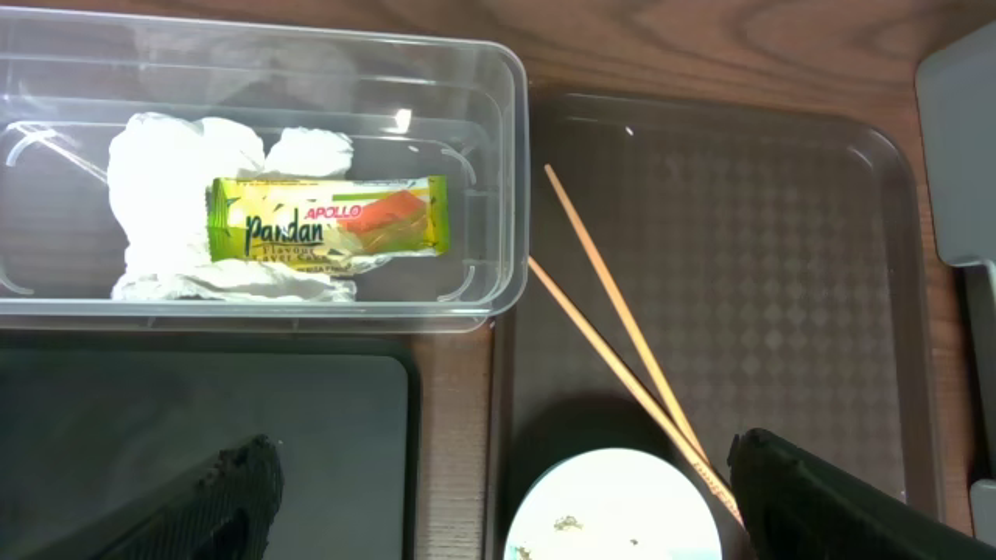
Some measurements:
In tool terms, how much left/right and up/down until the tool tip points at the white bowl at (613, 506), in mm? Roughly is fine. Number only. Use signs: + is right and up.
[68, -184]
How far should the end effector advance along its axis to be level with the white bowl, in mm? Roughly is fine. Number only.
142
